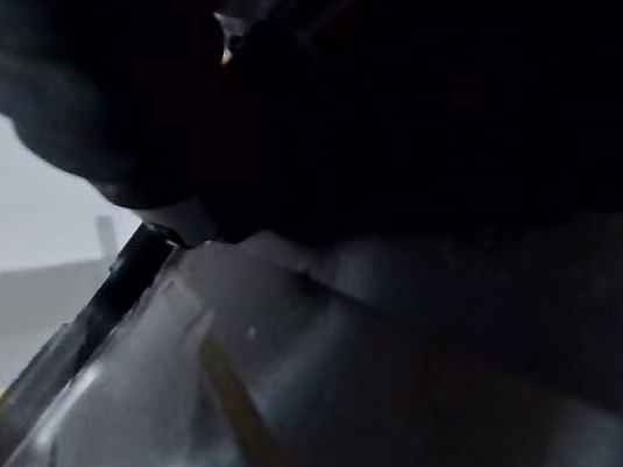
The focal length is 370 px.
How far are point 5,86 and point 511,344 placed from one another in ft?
0.343

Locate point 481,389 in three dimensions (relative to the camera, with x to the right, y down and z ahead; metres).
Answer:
(0.037, 0.034, 0.083)

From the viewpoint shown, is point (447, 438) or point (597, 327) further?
point (447, 438)

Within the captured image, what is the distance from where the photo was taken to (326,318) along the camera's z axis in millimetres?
111

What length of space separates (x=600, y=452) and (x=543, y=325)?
36 millimetres

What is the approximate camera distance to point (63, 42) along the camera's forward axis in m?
0.077

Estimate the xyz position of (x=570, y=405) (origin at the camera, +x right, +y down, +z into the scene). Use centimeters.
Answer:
(6.1, 4.1, 9.3)

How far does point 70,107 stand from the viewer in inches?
2.87

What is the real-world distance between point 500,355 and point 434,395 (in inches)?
1.13

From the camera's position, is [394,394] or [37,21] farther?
[394,394]

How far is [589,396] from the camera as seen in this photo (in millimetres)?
92

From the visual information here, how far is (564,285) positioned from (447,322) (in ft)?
0.074

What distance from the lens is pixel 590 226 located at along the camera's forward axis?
0.079 metres

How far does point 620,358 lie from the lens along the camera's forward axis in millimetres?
74

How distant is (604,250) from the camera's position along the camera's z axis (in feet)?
0.249

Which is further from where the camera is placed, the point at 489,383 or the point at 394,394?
the point at 394,394

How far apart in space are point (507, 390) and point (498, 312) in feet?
0.061

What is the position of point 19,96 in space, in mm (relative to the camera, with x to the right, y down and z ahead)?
(-52, -24, 62)

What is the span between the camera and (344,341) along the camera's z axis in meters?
0.100

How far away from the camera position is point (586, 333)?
0.070 metres
